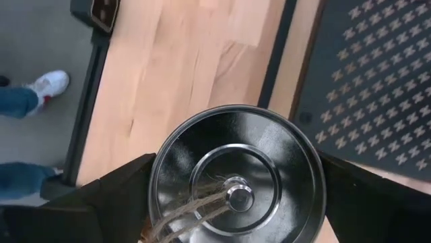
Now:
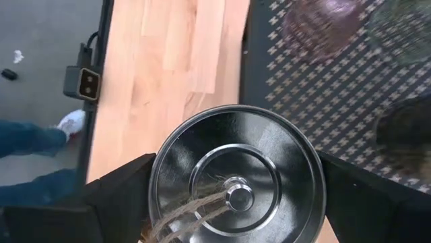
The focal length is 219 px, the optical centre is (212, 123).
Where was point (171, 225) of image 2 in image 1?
moved
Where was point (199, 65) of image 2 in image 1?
[244, 9]
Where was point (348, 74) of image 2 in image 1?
out of view
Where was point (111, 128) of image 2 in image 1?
[125, 70]
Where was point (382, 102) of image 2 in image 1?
out of view
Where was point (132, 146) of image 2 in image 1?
[149, 95]
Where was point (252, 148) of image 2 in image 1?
moved
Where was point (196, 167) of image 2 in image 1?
moved
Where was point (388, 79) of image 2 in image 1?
out of view
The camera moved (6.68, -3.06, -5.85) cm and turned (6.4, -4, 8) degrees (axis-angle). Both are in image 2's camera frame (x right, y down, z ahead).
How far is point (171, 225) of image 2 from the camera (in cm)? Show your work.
Match in image 1: it moved, so can't triangulate
Estimated depth ≈ 9.4 cm
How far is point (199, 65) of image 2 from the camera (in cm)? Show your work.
Match in image 1: (244, 9)
Lens distortion: small
Corrected for the turn = (244, 9) rotated by (-6.4, 4, -8) degrees = (244, 33)
Parallax in x = 244 − 199 = 45 px
Pixels from centre = 244 − 212 = 32 px
Depth = (focal length × move right − pixels from centre × move ahead) ÷ parallax = (219 × 6.68 − 32 × (-5.85)) ÷ 45 = (1462.92 − (-187.2)) ÷ 45 = 1650.12 ÷ 45 = 36.7 cm
